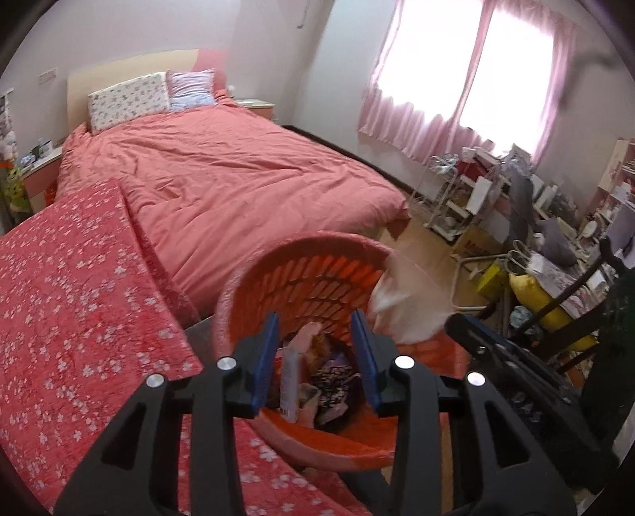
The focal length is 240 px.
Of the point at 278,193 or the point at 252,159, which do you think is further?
the point at 252,159

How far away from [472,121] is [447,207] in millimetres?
802

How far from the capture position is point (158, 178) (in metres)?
0.738

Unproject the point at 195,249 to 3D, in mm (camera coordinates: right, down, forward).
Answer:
(-294, -26, 543)

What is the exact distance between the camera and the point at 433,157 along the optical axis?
174.3 centimetres

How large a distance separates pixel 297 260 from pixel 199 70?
2204mm

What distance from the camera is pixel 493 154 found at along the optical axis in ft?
4.866

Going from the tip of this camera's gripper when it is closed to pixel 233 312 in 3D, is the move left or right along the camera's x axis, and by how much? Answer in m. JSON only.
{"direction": "left", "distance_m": 0.074}

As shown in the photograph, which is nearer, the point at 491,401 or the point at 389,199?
the point at 491,401

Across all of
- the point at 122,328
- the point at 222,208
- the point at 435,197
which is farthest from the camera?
the point at 435,197

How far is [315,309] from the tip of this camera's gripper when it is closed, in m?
0.273

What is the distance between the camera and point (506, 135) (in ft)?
4.355

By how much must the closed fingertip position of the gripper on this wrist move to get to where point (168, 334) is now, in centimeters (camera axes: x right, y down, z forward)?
(-11.8, 2.5, 3.4)

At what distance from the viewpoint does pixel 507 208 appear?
1313mm

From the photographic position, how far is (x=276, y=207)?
0.737 meters

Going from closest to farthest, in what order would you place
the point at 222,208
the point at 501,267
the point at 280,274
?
1. the point at 280,274
2. the point at 222,208
3. the point at 501,267

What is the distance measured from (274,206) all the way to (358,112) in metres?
2.069

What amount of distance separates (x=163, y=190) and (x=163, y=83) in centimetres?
139.6

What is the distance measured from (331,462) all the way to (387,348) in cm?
12.4

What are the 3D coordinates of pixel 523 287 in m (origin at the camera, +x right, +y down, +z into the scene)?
(0.846, 0.112, 0.730)

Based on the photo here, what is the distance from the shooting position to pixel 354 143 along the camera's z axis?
239.1 cm

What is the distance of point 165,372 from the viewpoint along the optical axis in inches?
5.61

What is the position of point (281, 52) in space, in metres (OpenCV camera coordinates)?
(-0.373, -2.239, 1.927)

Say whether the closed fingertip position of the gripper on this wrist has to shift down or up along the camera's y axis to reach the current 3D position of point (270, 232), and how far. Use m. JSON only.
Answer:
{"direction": "up", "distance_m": 0.109}

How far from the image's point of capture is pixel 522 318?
669 mm

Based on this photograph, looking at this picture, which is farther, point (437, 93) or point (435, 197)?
point (435, 197)

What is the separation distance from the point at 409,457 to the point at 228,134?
56.89 inches
